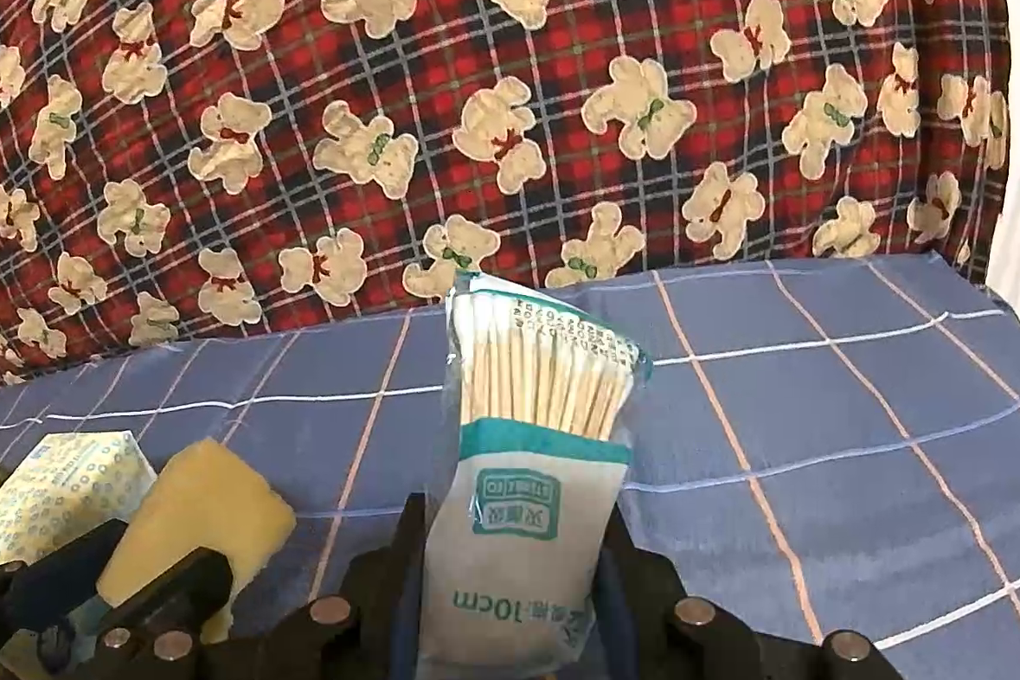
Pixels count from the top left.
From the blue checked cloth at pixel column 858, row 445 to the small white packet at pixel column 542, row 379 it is 17.2 cm.
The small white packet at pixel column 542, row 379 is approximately 3.5 cm in width.
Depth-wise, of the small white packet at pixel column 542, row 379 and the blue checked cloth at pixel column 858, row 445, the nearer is the small white packet.
